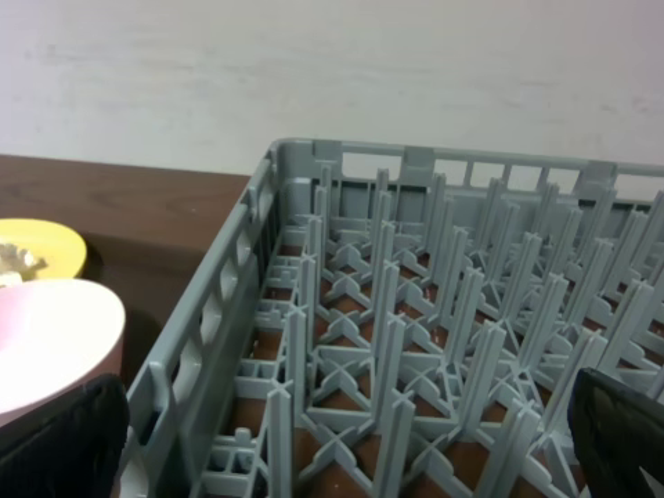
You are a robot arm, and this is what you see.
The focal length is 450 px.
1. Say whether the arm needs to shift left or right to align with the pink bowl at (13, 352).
Left.
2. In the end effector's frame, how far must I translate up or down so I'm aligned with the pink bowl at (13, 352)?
11.8 centimeters down.
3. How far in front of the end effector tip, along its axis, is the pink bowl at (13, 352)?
Approximately 17.0 centimeters.
